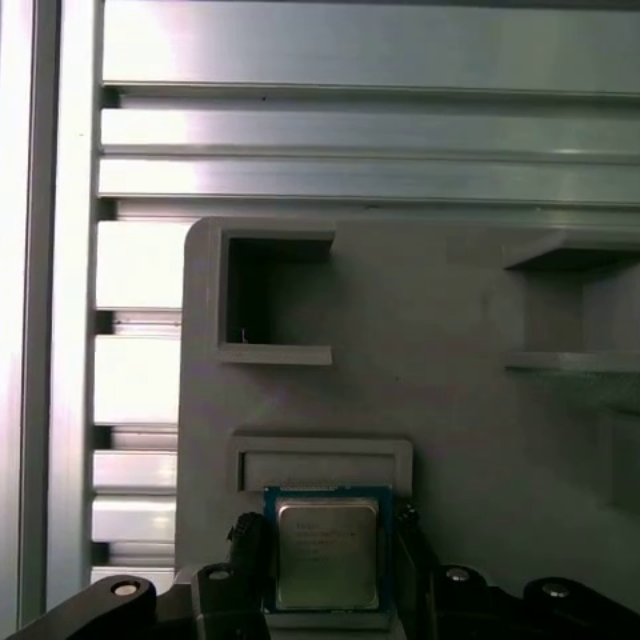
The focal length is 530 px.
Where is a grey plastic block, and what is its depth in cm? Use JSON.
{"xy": [604, 294], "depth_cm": 16.4}
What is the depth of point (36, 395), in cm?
18.5
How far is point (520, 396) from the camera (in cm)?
17.8
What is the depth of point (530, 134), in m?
0.19
